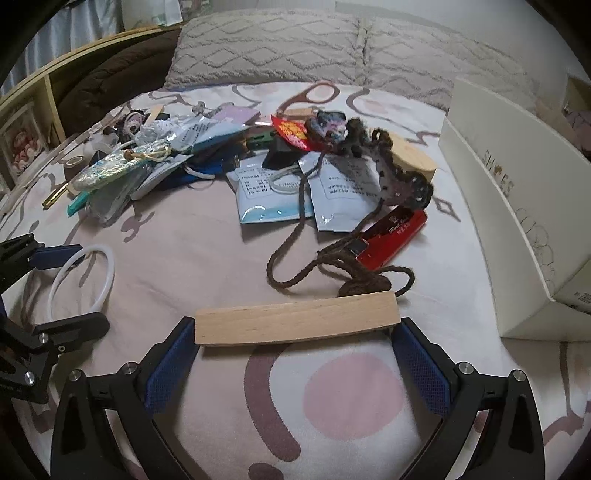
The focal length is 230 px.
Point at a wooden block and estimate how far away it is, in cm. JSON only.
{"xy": [345, 315], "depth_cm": 9.8}
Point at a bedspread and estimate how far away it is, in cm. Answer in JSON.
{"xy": [327, 409], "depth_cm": 7.8}
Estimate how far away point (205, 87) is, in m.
0.486
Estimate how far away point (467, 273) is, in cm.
12.6
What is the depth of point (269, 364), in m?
0.092
